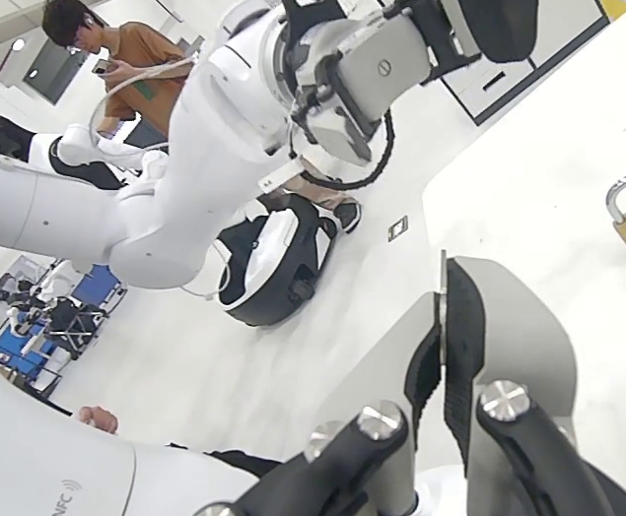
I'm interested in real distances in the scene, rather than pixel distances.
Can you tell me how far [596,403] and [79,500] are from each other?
361 millimetres

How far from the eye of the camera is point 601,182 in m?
0.38

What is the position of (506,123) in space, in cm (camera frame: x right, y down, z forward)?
(25.3, -17.9, 58.8)

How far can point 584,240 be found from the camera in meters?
0.36

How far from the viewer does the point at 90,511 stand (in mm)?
352

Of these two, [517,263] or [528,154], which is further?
[528,154]

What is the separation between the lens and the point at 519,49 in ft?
0.76

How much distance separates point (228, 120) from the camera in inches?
17.02

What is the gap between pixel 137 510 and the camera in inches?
14.53

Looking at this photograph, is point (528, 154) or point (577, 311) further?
point (528, 154)

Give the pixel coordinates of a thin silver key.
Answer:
(443, 278)

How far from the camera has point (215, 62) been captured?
41.1 centimetres

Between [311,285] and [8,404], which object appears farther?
[311,285]

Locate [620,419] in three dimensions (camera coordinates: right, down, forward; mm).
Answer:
(187, 97, 250)

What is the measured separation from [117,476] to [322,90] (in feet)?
1.05

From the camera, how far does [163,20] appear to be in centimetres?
632.1

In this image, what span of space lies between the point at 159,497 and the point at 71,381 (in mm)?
5393

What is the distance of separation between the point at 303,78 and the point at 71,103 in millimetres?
7036
